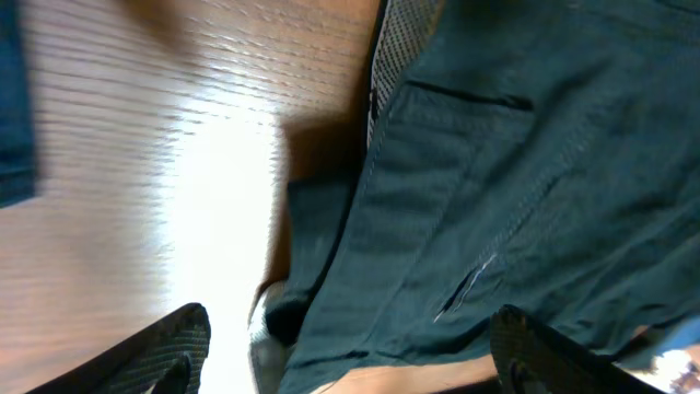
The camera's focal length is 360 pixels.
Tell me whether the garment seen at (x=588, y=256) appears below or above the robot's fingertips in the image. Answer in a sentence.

In the image, the garment seen at (x=588, y=256) is above the robot's fingertips.

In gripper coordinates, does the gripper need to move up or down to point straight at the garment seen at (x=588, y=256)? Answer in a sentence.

In the end effector's frame, the vertical direction toward the garment seen at (x=588, y=256) is down.

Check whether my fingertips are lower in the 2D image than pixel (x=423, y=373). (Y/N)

N.

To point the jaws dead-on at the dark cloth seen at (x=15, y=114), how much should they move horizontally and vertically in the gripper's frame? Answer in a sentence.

The in-plane displacement from the gripper axis to the dark cloth seen at (x=15, y=114) amounts to 0.096 meters to the left and 0.049 meters up.

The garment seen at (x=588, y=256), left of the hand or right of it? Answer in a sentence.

The garment seen at (x=588, y=256) lies to the gripper's right.

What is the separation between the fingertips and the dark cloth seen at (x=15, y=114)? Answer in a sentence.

From the end effector fingertips to the dark cloth seen at (x=15, y=114) it is 0.112 meters.

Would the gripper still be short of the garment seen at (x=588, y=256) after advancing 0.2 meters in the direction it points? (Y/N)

N

